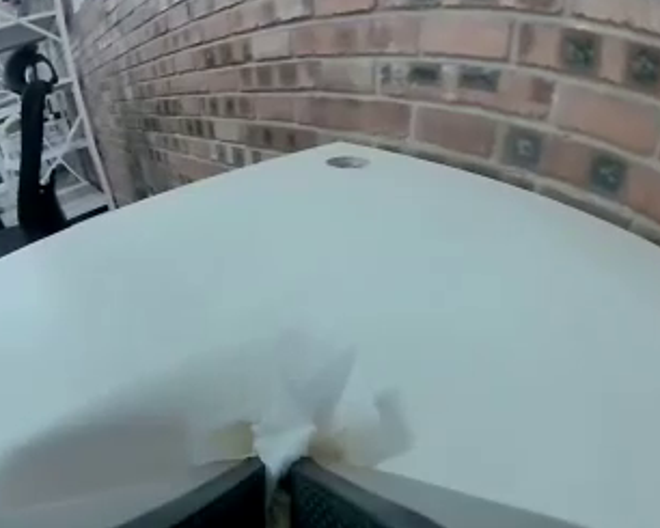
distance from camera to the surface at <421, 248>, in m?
0.244

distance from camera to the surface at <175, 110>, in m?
0.868

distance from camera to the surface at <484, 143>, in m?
0.396

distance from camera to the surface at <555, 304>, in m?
0.194

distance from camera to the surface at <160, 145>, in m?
1.031

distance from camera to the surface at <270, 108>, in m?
0.618

